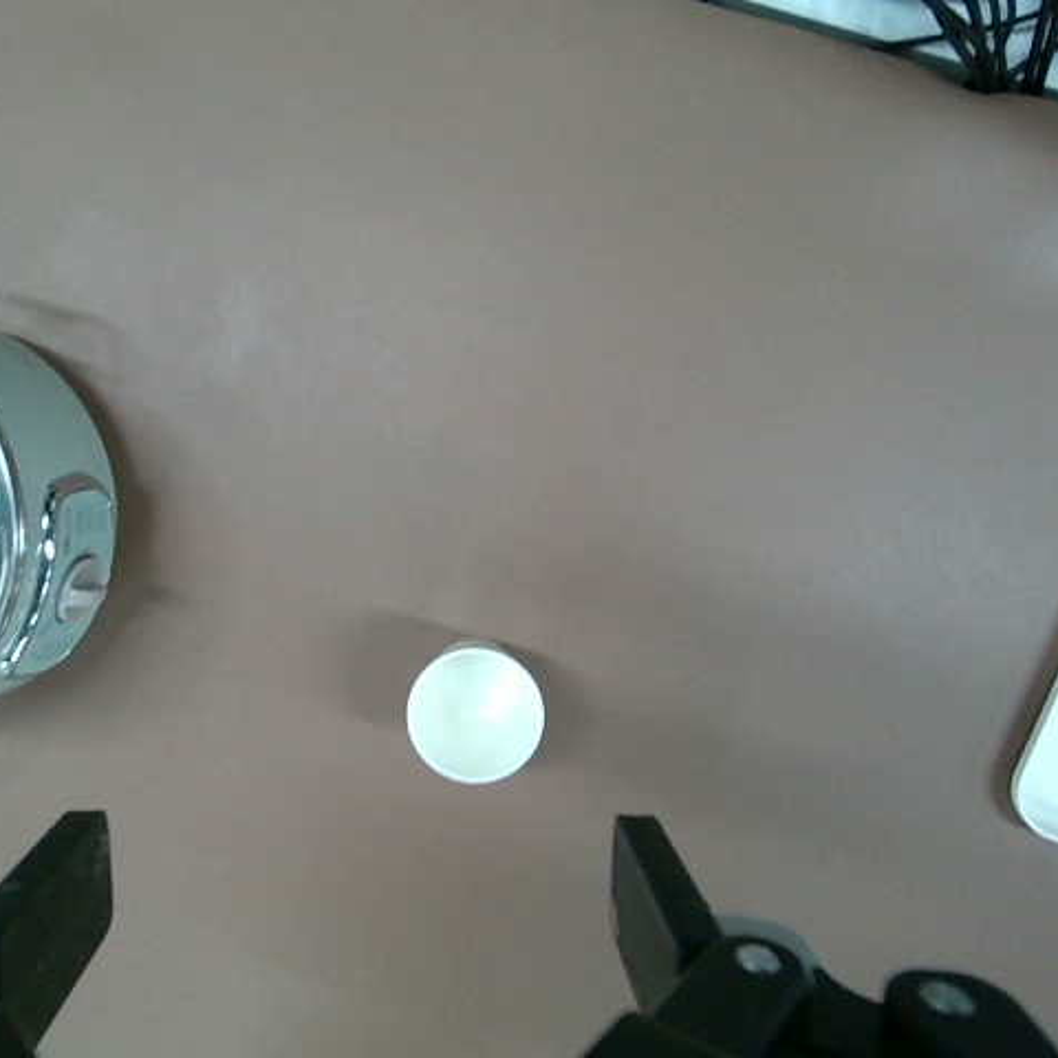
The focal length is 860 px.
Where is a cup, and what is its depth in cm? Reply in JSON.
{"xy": [474, 704], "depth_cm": 48.7}
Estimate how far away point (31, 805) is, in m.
0.591
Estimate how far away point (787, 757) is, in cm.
55.6
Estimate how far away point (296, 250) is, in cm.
54.6
